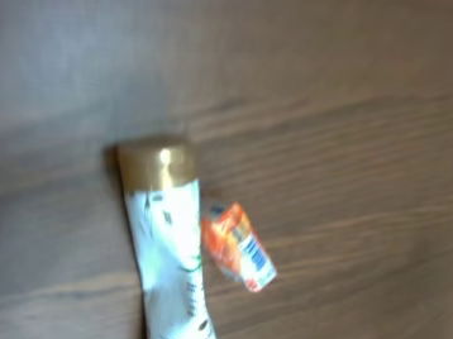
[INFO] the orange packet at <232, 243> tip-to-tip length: 8 cm.
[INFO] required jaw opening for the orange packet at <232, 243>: 3 cm.
